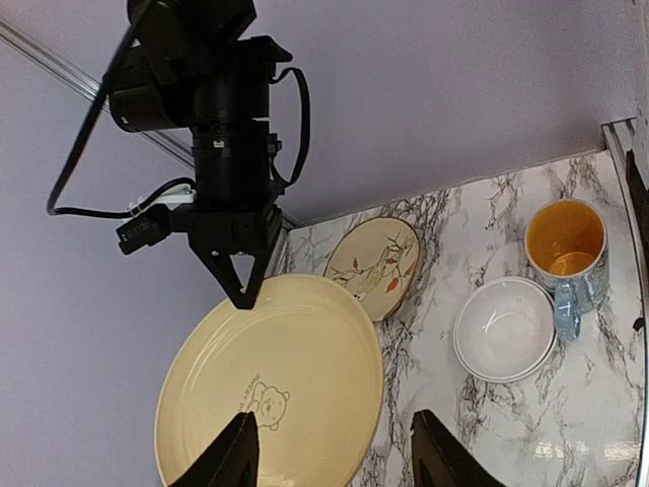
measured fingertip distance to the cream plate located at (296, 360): 0.157 m
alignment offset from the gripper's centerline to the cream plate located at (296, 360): 0.027 m to the left, 0.088 m down
